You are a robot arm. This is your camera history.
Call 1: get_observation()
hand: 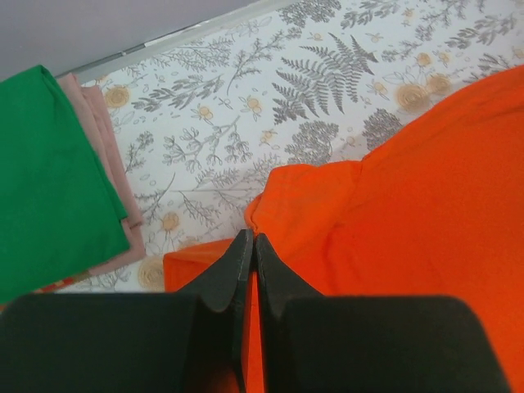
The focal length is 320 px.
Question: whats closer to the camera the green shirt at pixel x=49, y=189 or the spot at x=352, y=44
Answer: the green shirt at pixel x=49, y=189

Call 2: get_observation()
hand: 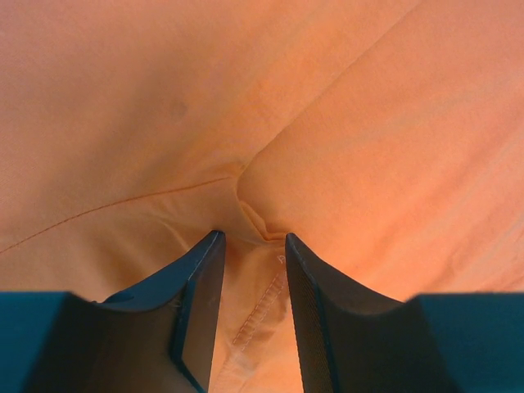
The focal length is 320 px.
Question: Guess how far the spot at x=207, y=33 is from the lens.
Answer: 11.9 cm

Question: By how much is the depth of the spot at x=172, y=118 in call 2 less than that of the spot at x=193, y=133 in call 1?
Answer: 23.8 cm

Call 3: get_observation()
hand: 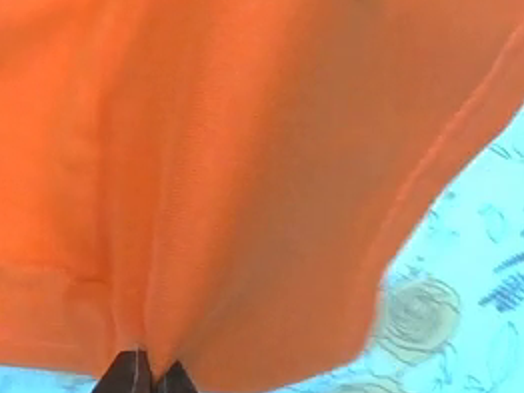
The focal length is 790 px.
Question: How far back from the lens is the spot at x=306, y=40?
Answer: 17.7 cm

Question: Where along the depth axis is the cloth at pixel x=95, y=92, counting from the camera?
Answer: 20.0 cm

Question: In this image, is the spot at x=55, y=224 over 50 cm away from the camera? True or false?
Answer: false

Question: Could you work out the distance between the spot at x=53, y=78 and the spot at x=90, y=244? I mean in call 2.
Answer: 7.1 cm

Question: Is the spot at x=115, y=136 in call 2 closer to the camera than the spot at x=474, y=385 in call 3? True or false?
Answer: true

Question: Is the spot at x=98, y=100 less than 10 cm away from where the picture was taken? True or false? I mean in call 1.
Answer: false

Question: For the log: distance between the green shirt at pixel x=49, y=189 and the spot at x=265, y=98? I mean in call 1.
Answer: 24.7 cm

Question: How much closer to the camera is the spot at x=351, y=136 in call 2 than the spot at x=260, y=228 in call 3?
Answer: 3.8 cm

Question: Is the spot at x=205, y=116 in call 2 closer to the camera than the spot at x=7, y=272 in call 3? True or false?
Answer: true

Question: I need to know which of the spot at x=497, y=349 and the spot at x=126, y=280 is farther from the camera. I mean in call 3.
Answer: the spot at x=497, y=349

